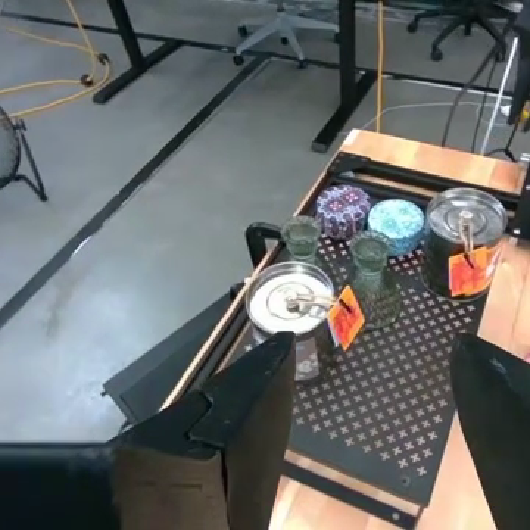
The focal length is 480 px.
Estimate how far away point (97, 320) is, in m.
1.68
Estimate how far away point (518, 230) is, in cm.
72.6
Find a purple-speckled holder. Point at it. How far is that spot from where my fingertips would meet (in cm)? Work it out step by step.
Where the fingertips would meet: at (372, 353), depth ≈ 11.0 cm
Purple-speckled holder: at (342, 200), depth ≈ 54.9 cm
Forward = object depth − fingertip depth = 54.9 − 11.0 = 43.9 cm
Right of the fingertips ≈ 0.6 cm
Down from the fingertips ≈ -9.8 cm
Distance = √(forward² + right² + down²) = √(43.9² + 0.6² + (-9.8)²) = 45.0 cm
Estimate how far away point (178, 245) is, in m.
1.91
